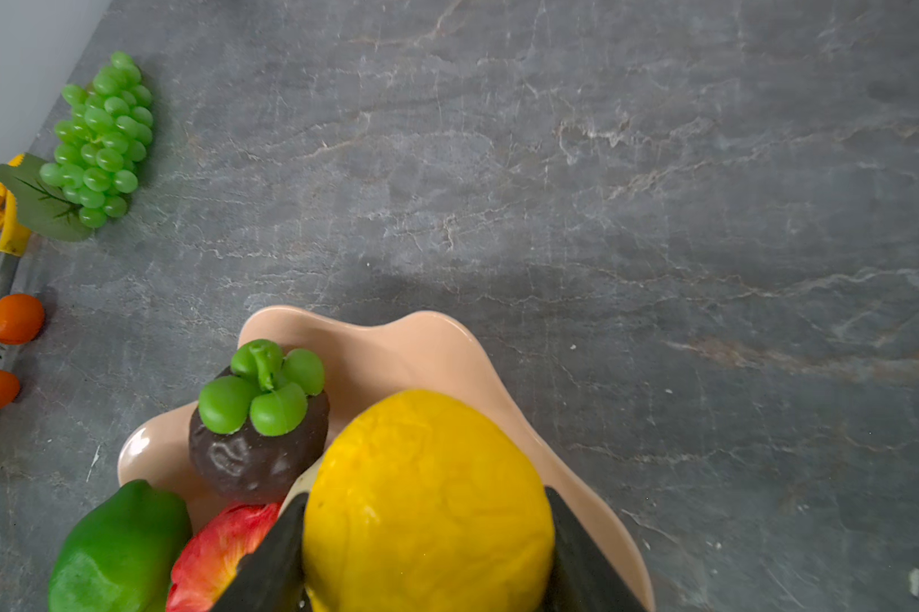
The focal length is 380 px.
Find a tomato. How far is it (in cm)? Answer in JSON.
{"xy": [15, 321], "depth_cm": 33.3}
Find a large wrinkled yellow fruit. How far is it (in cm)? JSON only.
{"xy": [429, 528], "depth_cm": 6.6}
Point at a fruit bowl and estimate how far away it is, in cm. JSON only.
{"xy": [421, 352], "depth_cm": 17.2}
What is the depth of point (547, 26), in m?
0.260
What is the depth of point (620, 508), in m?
0.179
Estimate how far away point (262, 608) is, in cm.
6.3
